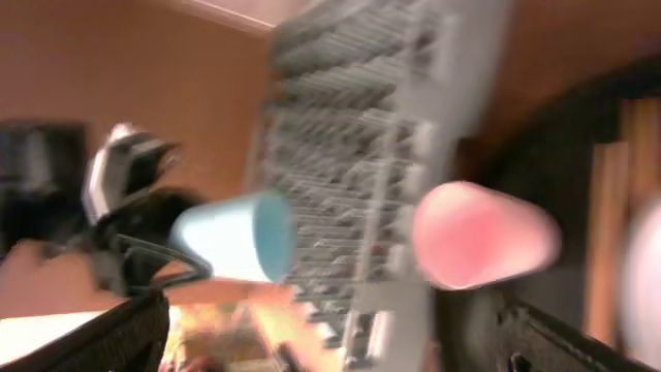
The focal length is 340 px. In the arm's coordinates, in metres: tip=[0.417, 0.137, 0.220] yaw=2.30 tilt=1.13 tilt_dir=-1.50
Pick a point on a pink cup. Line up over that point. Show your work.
Pink cup: at (485, 236)
Where the gripper would land: (639, 272)
Gap right in the picture ≈ -0.058 m
Gap up in the picture ≈ 0.022 m
Picture right, in the arm's axes = (cos(yaw), sin(yaw)) = (cos(2.30), sin(2.30)) = (-0.666, 0.746)
Picture up, in the arm's axes = (-sin(yaw), cos(yaw)) = (-0.746, -0.666)
Move = gap right · picture right + gap up · picture up = -0.058 · (-0.666, 0.746) + 0.022 · (-0.746, -0.666) = (0.022, -0.058) m
Target = tip + move = (0.417, 0.137) + (0.022, -0.058) = (0.439, 0.079) m
Distance to move = √(0.022² + (-0.058)²) = 0.062 m
Lined up before the move (within 0.02 m)? 0.062 ≥ 0.02, so no
